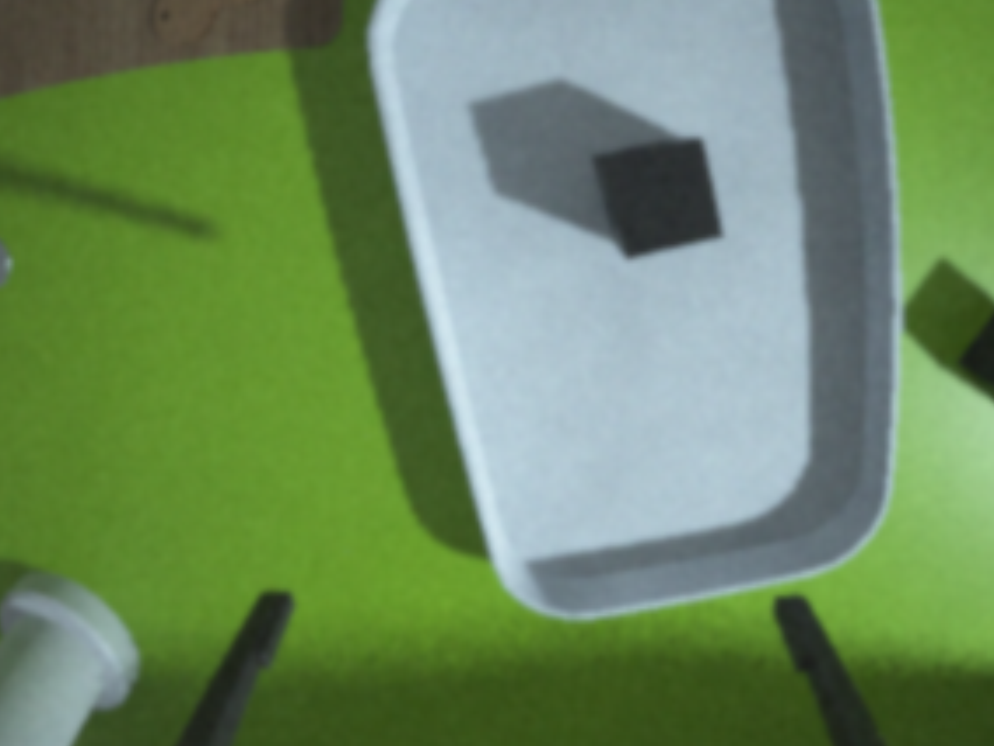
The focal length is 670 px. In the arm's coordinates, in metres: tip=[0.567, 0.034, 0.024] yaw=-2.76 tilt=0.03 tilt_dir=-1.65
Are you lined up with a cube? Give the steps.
Cube: at (659, 197)
Where the gripper would land: (531, 393)
Offset right in the picture ≈ 0.037 m
Offset up in the picture ≈ 0.077 m
Picture right, in the arm's axes = (cos(yaw), sin(yaw)) = (cos(-2.76), sin(-2.76)) = (-0.928, -0.372)
Picture up, in the arm's axes = (-sin(yaw), cos(yaw)) = (0.372, -0.928)
Move = offset right * picture right + offset up * picture up = 0.037 * (-0.928, -0.372) + 0.077 * (0.372, -0.928) = (-0.006, -0.085) m
Target = tip + move = (0.567, 0.034) + (-0.006, -0.085) = (0.561, -0.051) m
Length of the move = sqrt((-0.006)^2 + (-0.085)^2) = 0.085 m
Lined up (within 0.02 m)? 0.085 >= 0.02, so no
